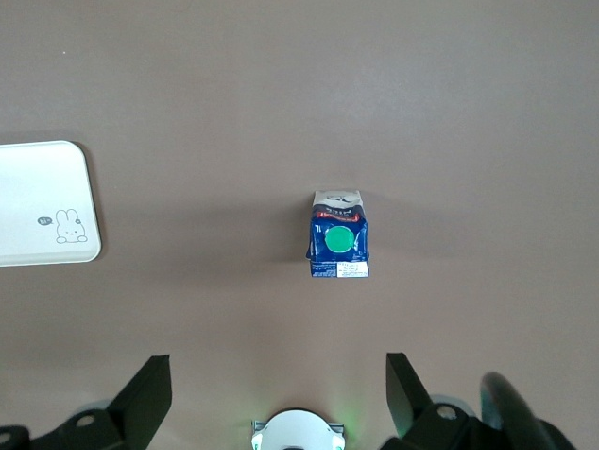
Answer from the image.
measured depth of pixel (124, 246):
68 centimeters
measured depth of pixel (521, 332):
66 centimeters
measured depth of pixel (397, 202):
63 centimeters
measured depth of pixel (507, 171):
60 centimeters
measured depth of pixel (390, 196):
62 centimeters
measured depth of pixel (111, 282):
70 centimeters
